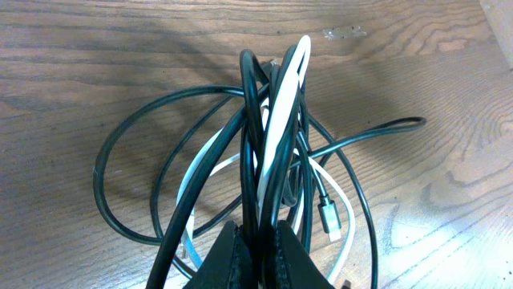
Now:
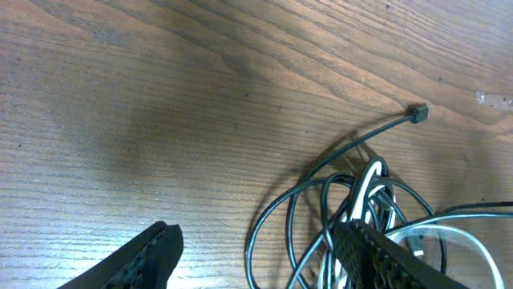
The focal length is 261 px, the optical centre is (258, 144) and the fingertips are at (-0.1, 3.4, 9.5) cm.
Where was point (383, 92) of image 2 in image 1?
[220, 66]
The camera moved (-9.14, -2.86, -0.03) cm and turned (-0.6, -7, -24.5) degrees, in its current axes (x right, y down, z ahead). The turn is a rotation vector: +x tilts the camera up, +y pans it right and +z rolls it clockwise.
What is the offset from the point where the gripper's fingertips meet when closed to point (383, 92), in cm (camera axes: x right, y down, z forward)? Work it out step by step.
Match in image 1: (220, 66)
Lens distortion: small
Corrected for the turn = (220, 66) rotated by (0.6, 7, 24.5) degrees = (287, 61)
Shift in x = 287 - 383 = -96 px
Pixels from centre = 287 - 258 = 29 px
Depth = (focal length * move right - pixels from centre * move ahead) / shift = (261 * (-9.14) - 29 * (-0.03)) / (-96) = (-2385.54 - (-0.87)) / (-96) = -2384.67 / (-96) = 24.8 cm
Right of the camera = (x - centre x) * depth / focal length = (383 - 258) * 24.8 / 261 = 11.9 cm
Down from the camera = (y - centre y) * depth / focal length = (92 - 144) * 24.8 / 261 = -4.9 cm
From the fingertips = (right, down, depth) - fingertips = (11.9, -4.9, 24.8) - (-0.1, 3.4, 9.5) = (12.0, -8.3, 15.3) cm
Between the fingers? no
